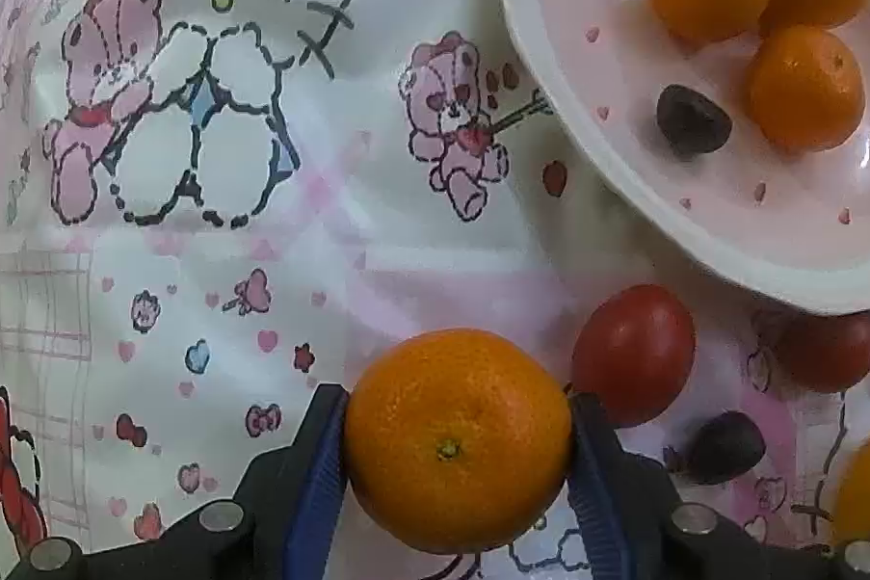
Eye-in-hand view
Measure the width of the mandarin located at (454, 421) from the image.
That'd be about 1.6 inches.
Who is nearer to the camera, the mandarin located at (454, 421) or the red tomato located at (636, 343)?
the mandarin
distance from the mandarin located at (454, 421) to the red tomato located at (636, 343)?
Just about 2.5 inches.
